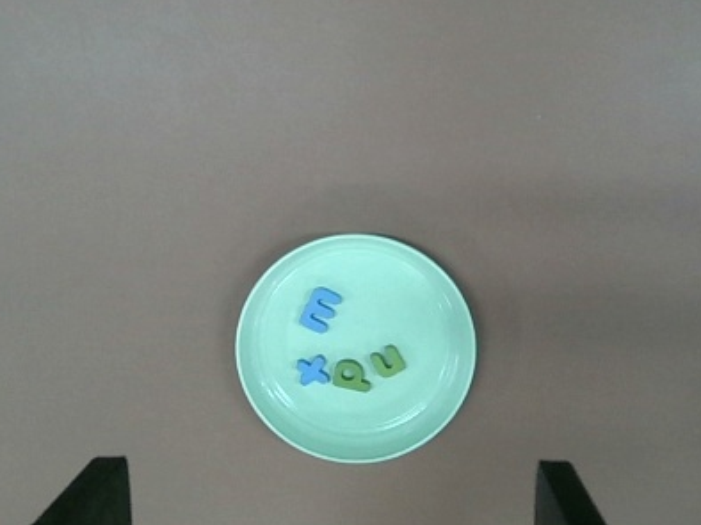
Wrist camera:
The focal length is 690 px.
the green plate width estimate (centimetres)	20
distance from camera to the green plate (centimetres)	59
